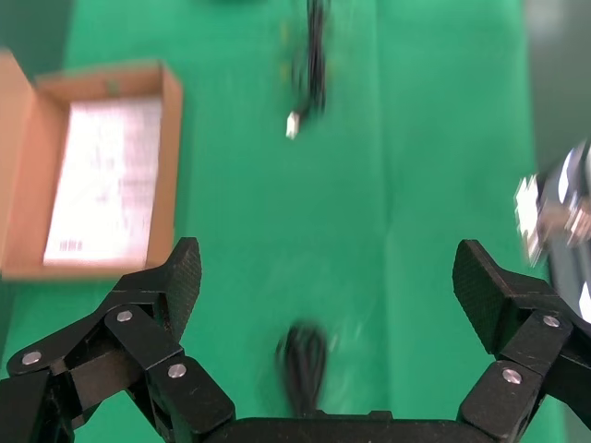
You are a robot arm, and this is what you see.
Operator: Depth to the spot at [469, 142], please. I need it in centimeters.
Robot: 41.5
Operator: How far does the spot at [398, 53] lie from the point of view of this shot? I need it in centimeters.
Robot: 45.4
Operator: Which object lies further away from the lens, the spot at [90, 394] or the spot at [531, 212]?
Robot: spot at [531, 212]
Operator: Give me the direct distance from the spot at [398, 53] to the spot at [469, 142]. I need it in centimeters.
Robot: 13.3
